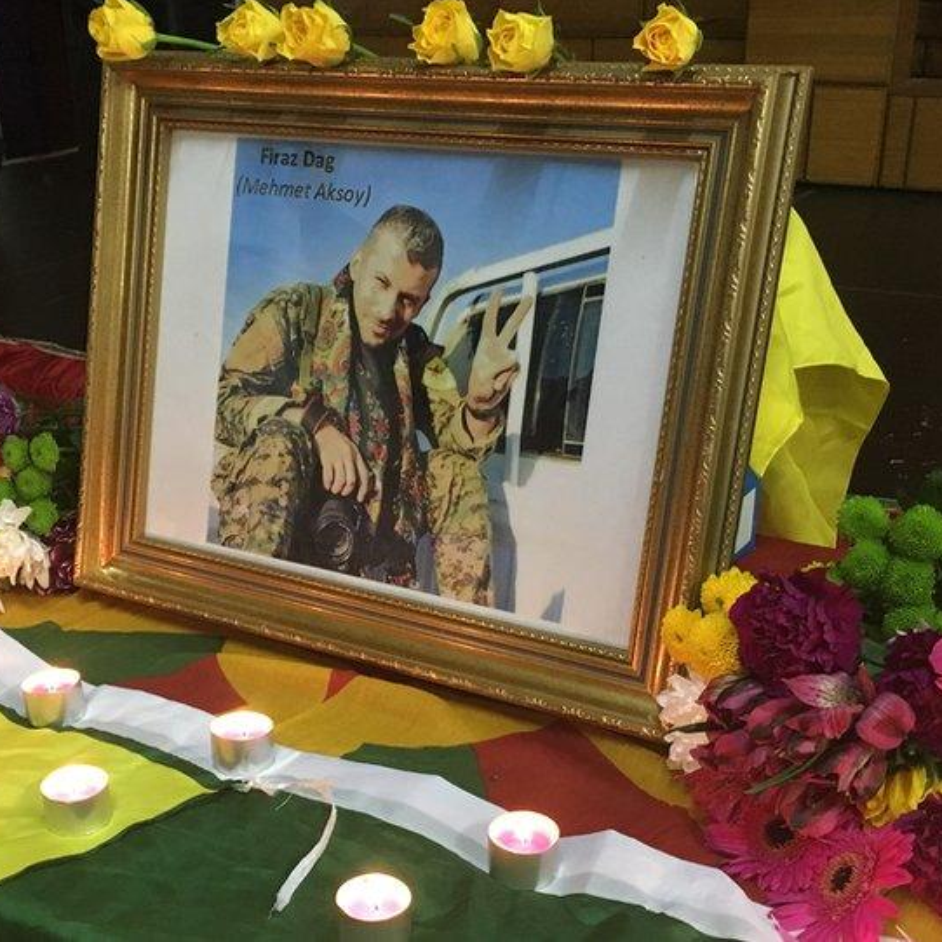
quick q: point (521, 615) under 200 cm from the cam? Write 1 for yes and 0 for no.
1

Where along the depth axis is the white ribbon at pixel (302, 772), counting from the camera? I need it in centimeters. Use a full sentence.
The white ribbon at pixel (302, 772) sits 93.6 cm from the camera.

How much is the distance from the white ribbon at pixel (302, 772) to the framed photograph at pixel (434, 357)? I need it in centimeters. Use a full sentence.
A string stretched from the white ribbon at pixel (302, 772) to the framed photograph at pixel (434, 357) would measure 26.3 cm.

What depth would a depth sensor at the camera report for the gold picture frame at pixel (464, 117)? I need it in centimeters. Use a full sentence.
The distance from the camera to the gold picture frame at pixel (464, 117) is 95.2 cm.

Range to the framed photograph at pixel (434, 357)? I need it in centimeters. Use a full sentence.
Looking through the camera, the framed photograph at pixel (434, 357) is about 97.8 cm away.

I'm checking: point (429, 265) further than 240 cm from the camera? Write 1 for yes and 0 for no.
0

From point (521, 615), how far is the gold picture frame at pixel (464, 117)? I need it in centimeters. Reply in plain English.
Straight-line distance, point (521, 615) to the gold picture frame at pixel (464, 117): 30.1 cm.

What distance is point (373, 471) from the camera at? I need it in centimeters. Use a full sentence.
Relative to the camera, point (373, 471) sits at a depth of 100.7 cm.

